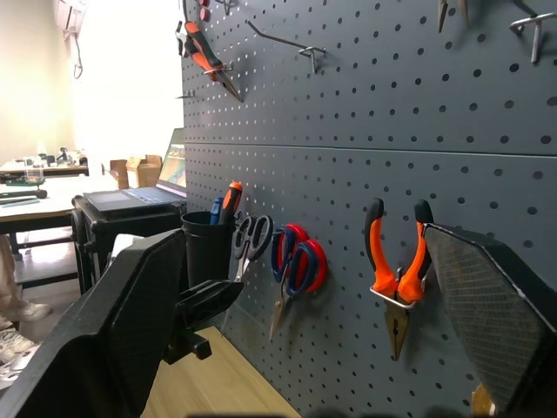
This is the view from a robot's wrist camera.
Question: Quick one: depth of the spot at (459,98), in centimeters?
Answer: The camera is 25.9 cm from the spot at (459,98).

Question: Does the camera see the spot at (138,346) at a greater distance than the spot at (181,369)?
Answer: no

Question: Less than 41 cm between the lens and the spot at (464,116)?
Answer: yes

